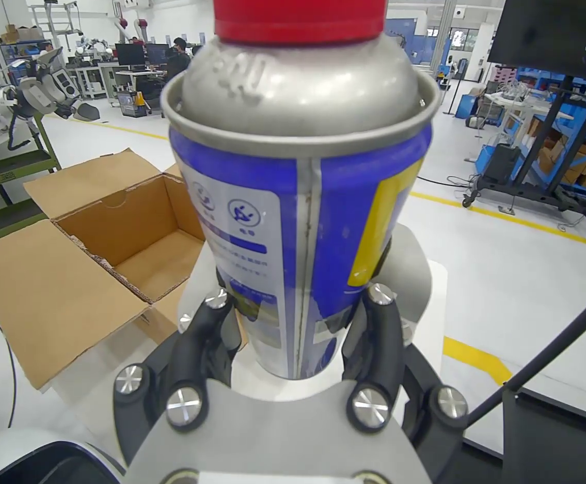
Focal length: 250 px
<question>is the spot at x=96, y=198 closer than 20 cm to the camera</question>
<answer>no</answer>
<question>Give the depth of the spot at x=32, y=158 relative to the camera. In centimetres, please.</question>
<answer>133.5 cm</answer>
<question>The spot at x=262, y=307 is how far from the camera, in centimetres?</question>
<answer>8.4 cm</answer>
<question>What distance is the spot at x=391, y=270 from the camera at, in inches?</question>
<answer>3.6 in</answer>
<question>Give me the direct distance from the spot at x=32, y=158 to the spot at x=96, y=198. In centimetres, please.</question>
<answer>154.3 cm</answer>
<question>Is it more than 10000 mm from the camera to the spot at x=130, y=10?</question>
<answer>no</answer>
